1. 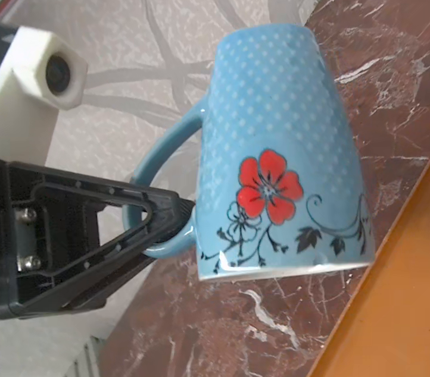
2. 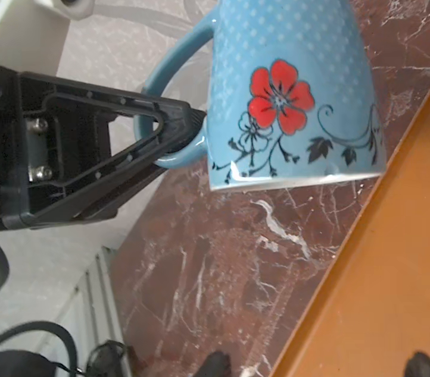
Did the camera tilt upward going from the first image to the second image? No
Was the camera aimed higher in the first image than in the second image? Yes
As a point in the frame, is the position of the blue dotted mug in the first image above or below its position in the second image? Below
